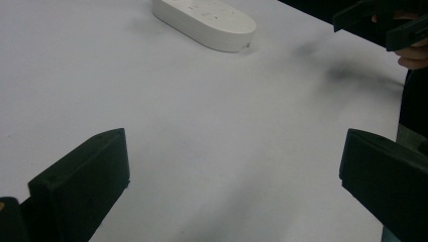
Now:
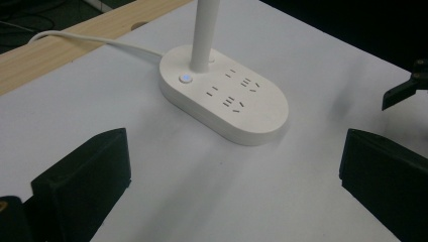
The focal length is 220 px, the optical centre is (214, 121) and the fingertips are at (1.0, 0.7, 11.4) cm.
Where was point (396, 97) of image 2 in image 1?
[346, 20]
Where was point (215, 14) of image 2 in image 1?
out of view
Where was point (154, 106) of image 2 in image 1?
[145, 18]
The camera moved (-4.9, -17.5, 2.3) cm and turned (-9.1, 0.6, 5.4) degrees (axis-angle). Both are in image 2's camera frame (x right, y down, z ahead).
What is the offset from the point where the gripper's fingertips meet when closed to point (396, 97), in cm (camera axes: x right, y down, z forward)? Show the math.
In image 1: (346, 20)
Lens distortion: small
Corrected for the turn = (346, 20) rotated by (9.1, -0.6, -5.4) degrees = (343, -39)
Parallax in y = -39 - 97 = -136 px
Pixels from centre = -39 - 121 = -160 px
Depth = (focal length * move down - pixels from centre * move ahead) / parallax = (220 * (-17.5) - (-160) * 2.3) / (-136) = (-3850 - (-368)) / (-136) = -3482 / (-136) = 25.6 cm
Right of the camera ≈ 21.5 cm
Down from the camera ≈ -2.8 cm
From the fingertips = (right, down, depth) - fingertips = (21.5, -2.8, 25.6) - (1.0, 0.7, 11.4) = (20.5, -3.5, 14.2) cm
Between the fingers? no
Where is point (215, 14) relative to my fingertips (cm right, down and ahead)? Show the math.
In image 1: out of view, so can't triangulate
Depth by eye ≈ 22.3 cm
Right of the camera = (x - centre x) * depth / focal length = (215 - 214) * 22.3 / 220 = 0.1 cm
Down from the camera = (y - centre y) * depth / focal length = (14 - 121) * 22.3 / 220 = -10.8 cm
From the fingertips = (right, down, depth) - fingertips = (0.1, -10.8, 22.3) - (1.0, 0.7, 11.4) = (-0.9, -11.5, 10.9) cm
Between the fingers? no
